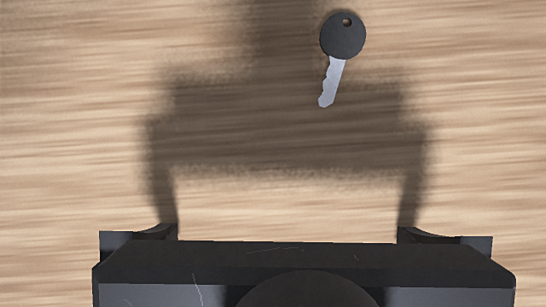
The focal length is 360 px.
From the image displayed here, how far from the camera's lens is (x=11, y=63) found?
160mm

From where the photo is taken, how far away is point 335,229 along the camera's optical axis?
0.171 meters

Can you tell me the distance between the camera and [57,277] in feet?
0.571

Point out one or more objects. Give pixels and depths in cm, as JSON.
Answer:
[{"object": "key", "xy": [339, 49], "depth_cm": 15.6}]

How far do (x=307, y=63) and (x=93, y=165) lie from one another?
10.9 cm

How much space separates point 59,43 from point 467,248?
178 millimetres

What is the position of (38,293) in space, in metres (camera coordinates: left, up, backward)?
(0.115, -0.069, -0.175)

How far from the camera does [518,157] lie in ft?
0.545

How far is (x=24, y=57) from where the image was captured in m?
0.159

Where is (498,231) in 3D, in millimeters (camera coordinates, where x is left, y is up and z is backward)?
(-108, -37, -171)

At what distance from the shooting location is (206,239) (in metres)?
0.171

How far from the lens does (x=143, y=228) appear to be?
0.171 metres

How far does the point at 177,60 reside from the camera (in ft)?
0.524
